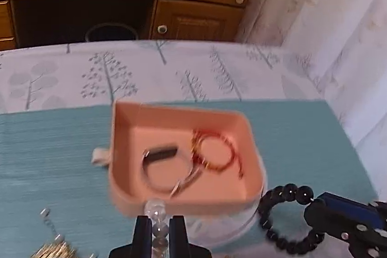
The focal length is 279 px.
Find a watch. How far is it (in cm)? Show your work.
Location: (164, 162)
Opposite edges: (145, 151), (187, 186)
Apparent size = √((187 − 145)² + (186 − 151)²) = 55 px
Actual size ≈ 6.7 cm
Distance from the camera = focal length × actual size ÷ apparent size = 279 × 6.7 ÷ 55 = 34.0 cm
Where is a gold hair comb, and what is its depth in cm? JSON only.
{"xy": [53, 257], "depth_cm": 26.8}
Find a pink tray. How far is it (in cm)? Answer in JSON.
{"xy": [123, 162], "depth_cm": 34.3}
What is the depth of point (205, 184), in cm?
35.0
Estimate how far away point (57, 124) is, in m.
0.367
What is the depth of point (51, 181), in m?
0.320
